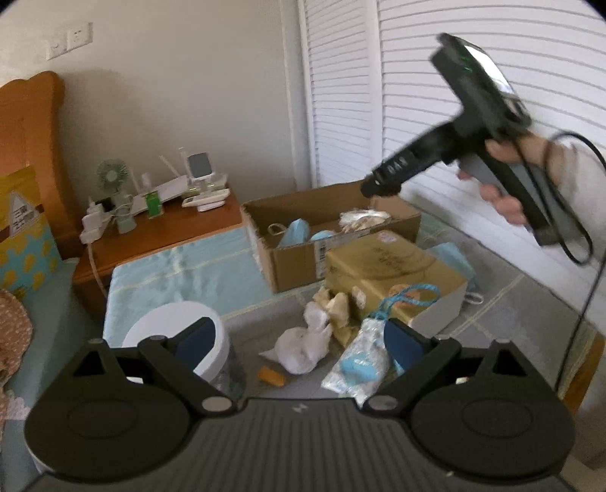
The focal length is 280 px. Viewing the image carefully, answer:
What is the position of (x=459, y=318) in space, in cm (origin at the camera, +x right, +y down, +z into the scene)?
(18.3, 7.3, 28.2)

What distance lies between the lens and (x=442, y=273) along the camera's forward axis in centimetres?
26.2

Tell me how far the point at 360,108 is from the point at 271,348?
640 millimetres

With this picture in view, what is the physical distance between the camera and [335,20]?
1.923ft

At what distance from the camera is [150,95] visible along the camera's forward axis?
725 millimetres

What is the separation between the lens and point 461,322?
277 mm

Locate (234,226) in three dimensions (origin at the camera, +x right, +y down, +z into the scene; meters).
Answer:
(-0.152, -0.068, 0.647)

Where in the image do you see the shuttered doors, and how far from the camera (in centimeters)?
(416,69), 40.7 centimeters

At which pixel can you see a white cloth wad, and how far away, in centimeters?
(303, 344), 25.1 centimeters

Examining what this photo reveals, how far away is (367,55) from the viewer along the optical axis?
19.51 inches

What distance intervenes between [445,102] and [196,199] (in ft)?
2.15

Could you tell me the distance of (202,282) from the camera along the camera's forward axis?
0.38 metres

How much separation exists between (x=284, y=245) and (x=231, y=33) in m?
0.84

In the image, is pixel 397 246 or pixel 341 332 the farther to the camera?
pixel 397 246

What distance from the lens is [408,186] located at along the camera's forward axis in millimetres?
552

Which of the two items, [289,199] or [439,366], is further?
[289,199]

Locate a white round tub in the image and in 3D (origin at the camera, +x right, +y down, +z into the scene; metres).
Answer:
(178, 322), at (-0.105, 0.058, 0.225)

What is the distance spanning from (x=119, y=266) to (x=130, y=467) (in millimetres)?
492

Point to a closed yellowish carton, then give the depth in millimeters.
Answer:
[390,265], 279 millimeters

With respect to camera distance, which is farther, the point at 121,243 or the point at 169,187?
the point at 169,187

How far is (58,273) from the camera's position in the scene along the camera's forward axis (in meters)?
0.56
